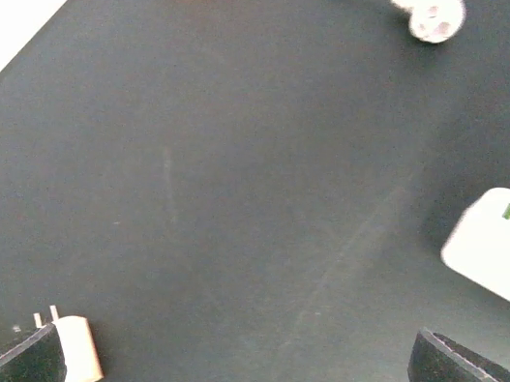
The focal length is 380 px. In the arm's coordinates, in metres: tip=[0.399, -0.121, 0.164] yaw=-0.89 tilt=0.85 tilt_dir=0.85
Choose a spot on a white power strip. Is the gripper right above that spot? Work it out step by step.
White power strip: pixel (495, 244)
Going straight down, the gripper lands at: (284, 367)
Offset right in the picture ≈ 0.123 m
Offset up in the picture ≈ 0.065 m
Picture right, in the arm's axes = (cos(yaw), sin(yaw)) = (cos(-0.89), sin(-0.89)) = (0.629, -0.777)
Picture up, in the arm's axes = (-sin(yaw), cos(yaw)) = (0.777, 0.629)
Move = offset right × picture right + offset up × picture up = 0.123 × (0.629, -0.777) + 0.065 × (0.777, 0.629) = (0.128, -0.055) m
Target = tip + move = (0.399, -0.121) + (0.128, -0.055) = (0.527, -0.176) m
Distance to move = √(0.128² + (-0.055)²) = 0.139 m
Lined up (within 0.02 m)? 0.139 ≥ 0.02, so no
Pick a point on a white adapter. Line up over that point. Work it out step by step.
White adapter: pixel (82, 364)
Going straight down, the gripper lands at: (284, 367)
Offset right in the picture ≈ -0.124 m
Offset up in the picture ≈ 0.000 m
Picture right, in the arm's axes = (cos(yaw), sin(yaw)) = (cos(-0.89), sin(-0.89)) = (0.629, -0.777)
Picture up, in the arm's axes = (-sin(yaw), cos(yaw)) = (0.777, 0.629)
Move = offset right × picture right + offset up × picture up = -0.124 × (0.629, -0.777) + 0.000 × (0.777, 0.629) = (-0.078, 0.096) m
Target = tip + move = (0.399, -0.121) + (-0.078, 0.096) = (0.321, -0.025) m
Distance to move = √((-0.078)² + 0.096²) = 0.124 m
Lined up already (within 0.02 m)? 0.124 ≥ 0.02, so no
